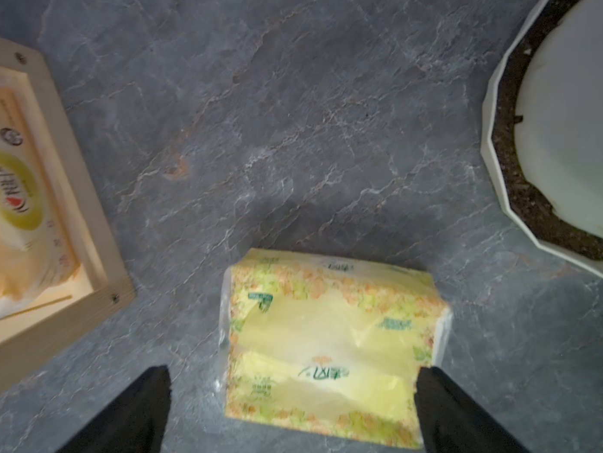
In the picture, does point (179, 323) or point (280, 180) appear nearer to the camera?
point (280, 180)

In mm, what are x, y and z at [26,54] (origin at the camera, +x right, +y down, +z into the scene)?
(-183, -107, 182)

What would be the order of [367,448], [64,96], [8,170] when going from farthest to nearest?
[367,448] > [64,96] > [8,170]

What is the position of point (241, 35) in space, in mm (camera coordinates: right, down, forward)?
(-38, -113, 182)

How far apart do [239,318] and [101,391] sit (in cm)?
17.7

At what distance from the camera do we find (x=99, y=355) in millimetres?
239

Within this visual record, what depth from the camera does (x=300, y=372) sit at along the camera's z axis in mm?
176

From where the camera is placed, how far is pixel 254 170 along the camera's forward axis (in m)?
0.197

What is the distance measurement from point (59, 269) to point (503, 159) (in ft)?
0.923

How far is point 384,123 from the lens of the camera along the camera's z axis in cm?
18.4

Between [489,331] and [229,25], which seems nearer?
[229,25]

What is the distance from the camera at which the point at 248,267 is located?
16.8 centimetres

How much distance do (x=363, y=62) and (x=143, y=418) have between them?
0.632 ft

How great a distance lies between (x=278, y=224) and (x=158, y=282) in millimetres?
105

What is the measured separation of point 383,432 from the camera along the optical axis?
0.180m

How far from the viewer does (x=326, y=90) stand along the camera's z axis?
7.23 inches

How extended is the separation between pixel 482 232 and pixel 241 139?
16.6 centimetres

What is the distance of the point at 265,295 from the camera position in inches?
6.59

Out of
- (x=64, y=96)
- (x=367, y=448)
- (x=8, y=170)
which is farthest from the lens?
(x=367, y=448)

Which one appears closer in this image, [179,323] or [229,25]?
[229,25]

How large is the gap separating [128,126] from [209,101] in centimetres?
6.3

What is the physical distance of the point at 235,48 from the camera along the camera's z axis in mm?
183

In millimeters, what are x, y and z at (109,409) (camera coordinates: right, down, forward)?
(-49, 44, 72)
